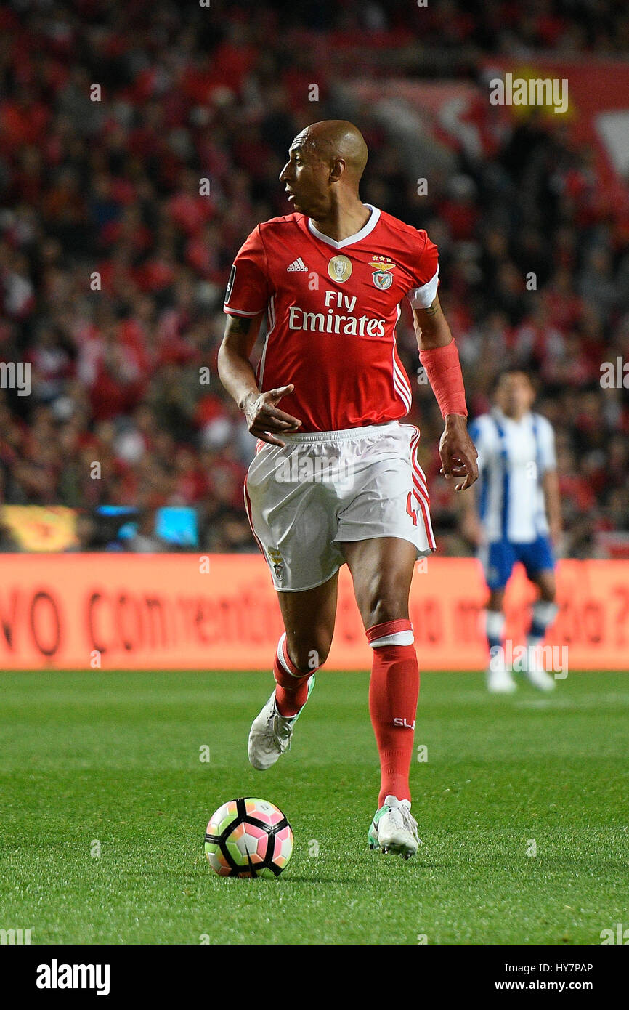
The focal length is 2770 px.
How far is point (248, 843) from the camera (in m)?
8.23
